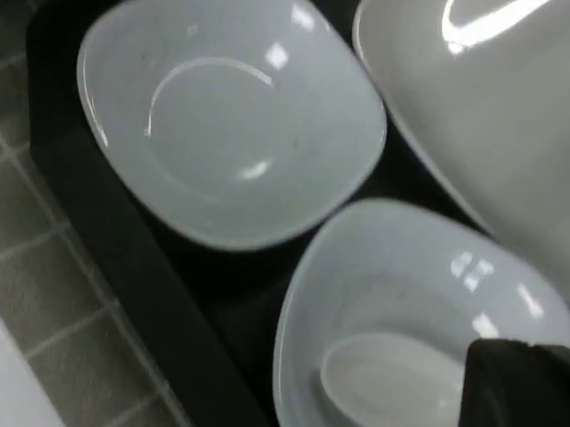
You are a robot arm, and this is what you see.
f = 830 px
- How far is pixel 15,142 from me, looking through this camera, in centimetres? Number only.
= 35.2
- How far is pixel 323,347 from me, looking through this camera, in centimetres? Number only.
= 34.5
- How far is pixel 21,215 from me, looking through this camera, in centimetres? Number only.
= 34.2
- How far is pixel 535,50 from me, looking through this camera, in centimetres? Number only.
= 45.3
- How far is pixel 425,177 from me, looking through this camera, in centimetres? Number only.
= 40.4
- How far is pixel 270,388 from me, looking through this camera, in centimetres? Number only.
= 34.7
